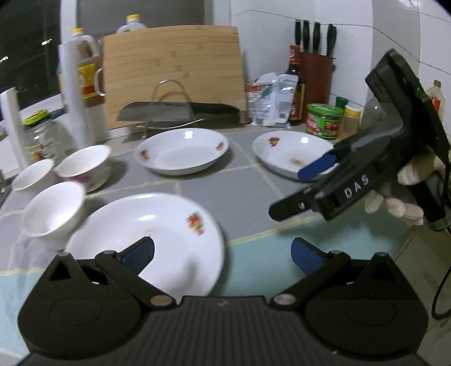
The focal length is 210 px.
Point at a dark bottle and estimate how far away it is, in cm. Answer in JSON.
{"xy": [293, 67], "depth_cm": 49.2}
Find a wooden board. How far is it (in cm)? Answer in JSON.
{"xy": [201, 56], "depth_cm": 44.9}
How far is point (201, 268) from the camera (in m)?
0.198
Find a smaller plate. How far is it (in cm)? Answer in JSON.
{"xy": [182, 151], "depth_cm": 43.2}
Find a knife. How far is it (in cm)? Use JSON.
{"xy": [317, 29], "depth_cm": 46.8}
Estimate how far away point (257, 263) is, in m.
0.221
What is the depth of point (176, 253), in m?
0.225
